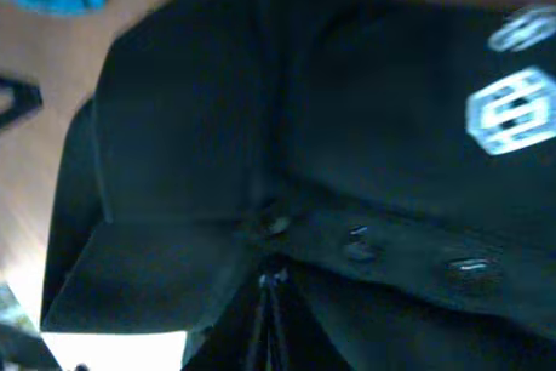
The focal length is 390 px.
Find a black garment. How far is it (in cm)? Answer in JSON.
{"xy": [268, 141], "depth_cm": 19.2}
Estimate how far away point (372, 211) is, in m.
0.177
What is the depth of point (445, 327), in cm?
16.5
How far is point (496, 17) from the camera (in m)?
0.136
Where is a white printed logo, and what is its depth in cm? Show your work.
Location: (516, 109)
Edge pixels: (506, 76), (532, 145)
Size in the image = √((532 - 506)² + (145 - 76)²) = 74 px
Real size ≈ 2.5 cm
Depth = focal length × real size / size in the image = 390 × 2.5 / 74 = 13.2 cm
